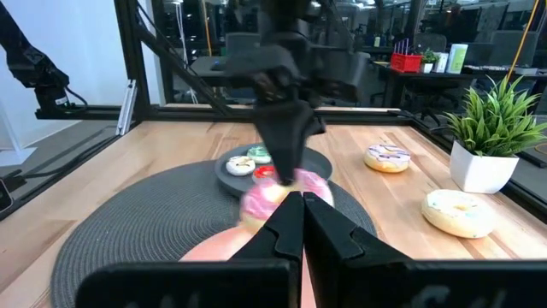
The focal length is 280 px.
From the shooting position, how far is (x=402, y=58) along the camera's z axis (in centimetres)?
219.9

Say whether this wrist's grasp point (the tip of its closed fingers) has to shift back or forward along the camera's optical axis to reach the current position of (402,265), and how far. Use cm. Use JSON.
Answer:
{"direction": "back", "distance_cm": 7.2}

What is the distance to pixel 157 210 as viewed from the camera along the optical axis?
380 millimetres

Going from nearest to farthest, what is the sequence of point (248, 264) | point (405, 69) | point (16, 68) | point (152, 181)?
point (248, 264), point (152, 181), point (16, 68), point (405, 69)

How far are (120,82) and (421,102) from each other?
3.26 m

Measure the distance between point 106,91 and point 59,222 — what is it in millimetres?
3124

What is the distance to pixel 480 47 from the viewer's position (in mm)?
2375

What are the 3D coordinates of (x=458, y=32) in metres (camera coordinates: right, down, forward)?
(2.171, -1.464, 3.301)

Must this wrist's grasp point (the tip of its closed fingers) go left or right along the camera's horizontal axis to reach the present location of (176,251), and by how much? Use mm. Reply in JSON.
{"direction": "left", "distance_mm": 125}

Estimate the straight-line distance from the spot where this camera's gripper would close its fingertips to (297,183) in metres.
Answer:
0.17

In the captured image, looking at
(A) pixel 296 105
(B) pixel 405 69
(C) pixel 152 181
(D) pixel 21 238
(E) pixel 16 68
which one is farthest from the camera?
(B) pixel 405 69

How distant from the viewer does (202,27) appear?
10.502ft

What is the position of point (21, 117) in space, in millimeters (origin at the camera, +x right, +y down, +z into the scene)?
(-2181, -319, 2348)

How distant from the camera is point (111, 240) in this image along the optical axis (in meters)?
0.33

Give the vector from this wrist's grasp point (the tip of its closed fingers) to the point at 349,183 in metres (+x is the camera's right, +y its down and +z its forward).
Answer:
(0.111, 0.029, 0.358)

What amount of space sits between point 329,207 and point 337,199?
0.34 m

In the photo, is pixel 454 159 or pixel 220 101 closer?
pixel 454 159

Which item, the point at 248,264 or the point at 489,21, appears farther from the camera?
the point at 489,21

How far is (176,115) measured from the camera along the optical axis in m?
0.73

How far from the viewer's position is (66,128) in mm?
2905

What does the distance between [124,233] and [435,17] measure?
13.182 ft

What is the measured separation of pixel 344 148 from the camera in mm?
604

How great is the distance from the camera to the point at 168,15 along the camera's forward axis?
3.18 m

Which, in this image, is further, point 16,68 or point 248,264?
point 16,68

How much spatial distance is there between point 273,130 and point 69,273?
0.844ft

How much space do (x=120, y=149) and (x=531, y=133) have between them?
68.8 cm

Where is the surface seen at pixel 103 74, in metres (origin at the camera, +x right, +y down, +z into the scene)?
(-1.834, -0.847, 2.912)
